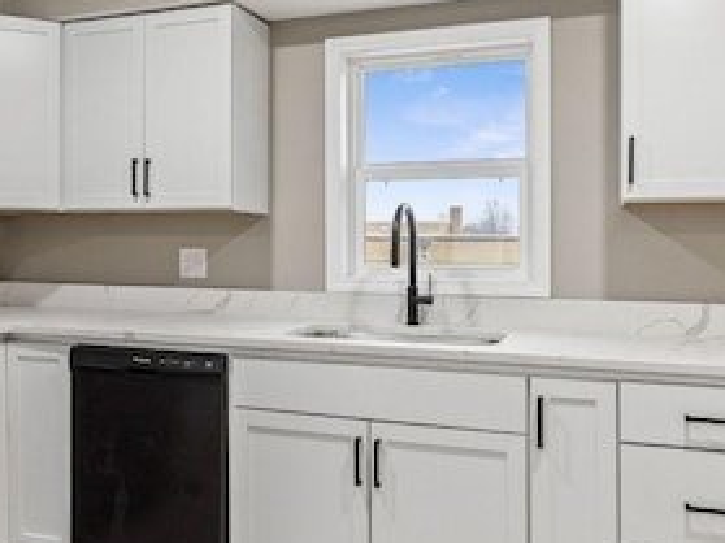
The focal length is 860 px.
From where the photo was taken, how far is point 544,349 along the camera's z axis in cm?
248

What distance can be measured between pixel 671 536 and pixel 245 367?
1.31 m

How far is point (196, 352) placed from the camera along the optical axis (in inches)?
108

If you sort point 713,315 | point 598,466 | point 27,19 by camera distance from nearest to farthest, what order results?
point 598,466, point 713,315, point 27,19

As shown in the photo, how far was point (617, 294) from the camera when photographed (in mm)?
2972

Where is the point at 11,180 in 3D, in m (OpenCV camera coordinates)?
(-1.37, -0.35, 3.27)

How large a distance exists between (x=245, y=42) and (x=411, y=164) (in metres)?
0.78

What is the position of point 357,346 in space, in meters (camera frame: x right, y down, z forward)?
(-0.02, 0.23, 2.55)

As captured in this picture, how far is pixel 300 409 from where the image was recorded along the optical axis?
8.68 ft

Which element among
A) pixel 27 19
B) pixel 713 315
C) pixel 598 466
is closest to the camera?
pixel 598 466

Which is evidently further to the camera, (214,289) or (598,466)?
(214,289)

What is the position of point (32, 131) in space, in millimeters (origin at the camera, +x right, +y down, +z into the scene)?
(-1307, -553, 3335)

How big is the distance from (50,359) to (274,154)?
1.18 meters

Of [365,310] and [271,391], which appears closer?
[271,391]

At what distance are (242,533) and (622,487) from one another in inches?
46.4

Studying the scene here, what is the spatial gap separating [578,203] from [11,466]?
7.22ft

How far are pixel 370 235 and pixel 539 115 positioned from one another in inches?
30.2

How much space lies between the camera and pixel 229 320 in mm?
3250

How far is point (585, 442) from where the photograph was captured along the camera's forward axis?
2.34 m

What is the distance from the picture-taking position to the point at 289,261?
341cm

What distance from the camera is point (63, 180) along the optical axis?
3391mm

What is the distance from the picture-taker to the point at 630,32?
105 inches

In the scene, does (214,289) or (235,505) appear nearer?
(235,505)
